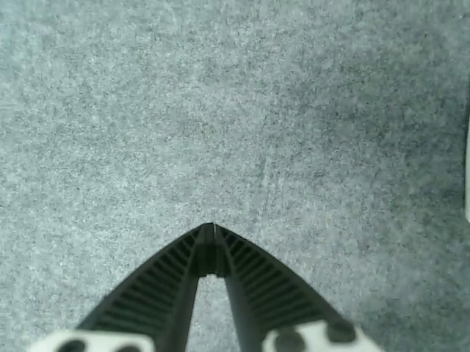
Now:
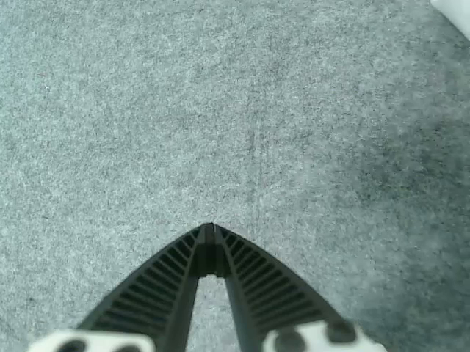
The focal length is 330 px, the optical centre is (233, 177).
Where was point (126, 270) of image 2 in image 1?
[104, 278]
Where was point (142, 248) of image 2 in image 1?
[124, 258]
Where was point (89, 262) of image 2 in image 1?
[59, 263]
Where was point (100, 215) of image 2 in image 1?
[73, 215]
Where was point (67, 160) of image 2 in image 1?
[27, 140]
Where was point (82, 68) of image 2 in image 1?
[49, 17]
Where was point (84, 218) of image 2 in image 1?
[51, 215]
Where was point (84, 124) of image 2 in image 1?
[51, 97]
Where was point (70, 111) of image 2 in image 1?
[30, 74]
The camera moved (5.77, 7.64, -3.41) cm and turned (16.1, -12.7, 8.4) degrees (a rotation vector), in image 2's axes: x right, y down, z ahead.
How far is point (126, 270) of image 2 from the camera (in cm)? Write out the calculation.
Same point in image 1: (104, 278)
Lens distortion: small
Corrected for the turn = (104, 278) rotated by (-16.1, 12.7, -8.4) degrees = (195, 397)
Disparity in y = 397 - 270 = 127 px
Pixels from centre = 397 - 177 = 220 px
Depth = (focal length * move down - pixels from centre * move ahead) / disparity = (330 * 7.64 - 220 * (-3.41)) / 127 = (2521.2 - (-750.2)) / 127 = 3271.4 / 127 = 25.8 cm
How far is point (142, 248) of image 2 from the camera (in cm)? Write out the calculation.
Same point in image 1: (124, 258)
Lens distortion: small
Corrected for the turn = (124, 258) rotated by (-16.1, 12.7, -8.4) degrees = (214, 372)
Disparity in y = 372 - 248 = 124 px
Pixels from centre = 372 - 177 = 195 px
Depth = (focal length * move down - pixels from centre * move ahead) / disparity = (330 * 7.64 - 195 * (-3.41)) / 124 = (2521.2 - (-664.95)) / 124 = 3186.15 / 124 = 25.7 cm
